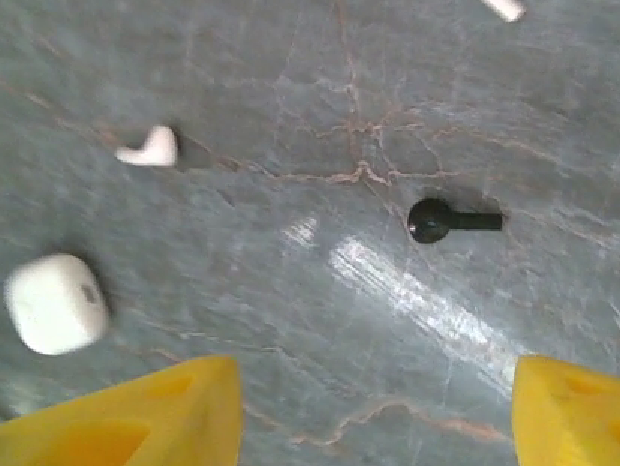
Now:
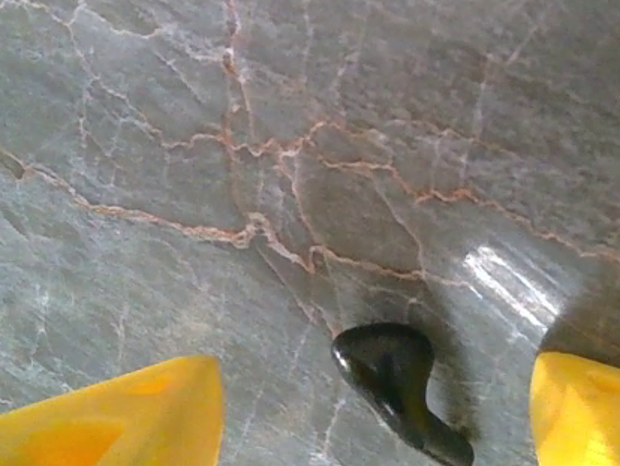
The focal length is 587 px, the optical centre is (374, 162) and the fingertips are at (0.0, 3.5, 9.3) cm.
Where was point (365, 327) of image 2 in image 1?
[418, 204]
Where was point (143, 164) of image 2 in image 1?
[305, 148]
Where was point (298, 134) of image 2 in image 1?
[381, 117]
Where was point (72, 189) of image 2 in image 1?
[265, 171]
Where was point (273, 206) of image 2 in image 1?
[370, 155]
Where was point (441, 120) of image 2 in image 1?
[440, 99]
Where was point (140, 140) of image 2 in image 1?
[305, 136]
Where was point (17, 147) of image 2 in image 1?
[236, 154]
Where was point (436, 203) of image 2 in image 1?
[443, 136]
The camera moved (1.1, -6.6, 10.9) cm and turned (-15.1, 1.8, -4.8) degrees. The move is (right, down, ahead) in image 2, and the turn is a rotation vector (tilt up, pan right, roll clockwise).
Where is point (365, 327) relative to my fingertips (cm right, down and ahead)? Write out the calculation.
Match in image 1: (418, 204)
Lens distortion: small
Without the rotation = (418, 204) rotated by (15.1, -1.8, 4.8) degrees = (403, 51)
Parallax in y = 51 − 327 = -276 px
Pixels from centre = 51 − 162 = -111 px
Depth = (focal length × move down − pixels from centre × move ahead) / parallax = (587 × (-6.6) − (-111) × 10.9) / (-276) = (-3874.2 − (-1209.9)) / (-276) = -2664.3 / (-276) = 9.7 cm
Right of the camera = (x − centre x) × depth / focal length = (365 − 374) × 9.7 / 587 = -0.1 cm
Down from the camera = (y − centre y) × depth / focal length = (327 − 162) × 9.7 / 587 = 2.7 cm
Offset = (right, down, depth) − fingertips = (-0.1, 2.7, 9.7) − (0.0, 3.5, 9.3) = (-0.1, -0.8, 0.4) cm
Between the fingers? maybe
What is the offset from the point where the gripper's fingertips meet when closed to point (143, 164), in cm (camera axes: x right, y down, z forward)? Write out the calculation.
Match in image 1: (305, 148)
Lens distortion: small
Without the rotation = (305, 148) rotated by (15.1, -1.8, 4.8) degrees = (291, -19)
Parallax in y = -19 − 164 = -183 px
Pixels from centre = -19 − 162 = -181 px
Depth = (focal length × move down − pixels from centre × move ahead) / parallax = (587 × (-6.6) − (-181) × 10.9) / (-183) = (-3874.2 − (-1972.9)) / (-183) = -1901.3 / (-183) = 10.4 cm
Right of the camera = (x − centre x) × depth / focal length = (143 − 374) × 10.4 / 587 = -4.1 cm
Down from the camera = (y − centre y) × depth / focal length = (164 − 162) × 10.4 / 587 = 0.0 cm
Offset = (right, down, depth) − fingertips = (-4.1, 0.0, 10.4) − (0.0, 3.5, 9.3) = (-4.1, -3.5, 1.1) cm
Between the fingers? no
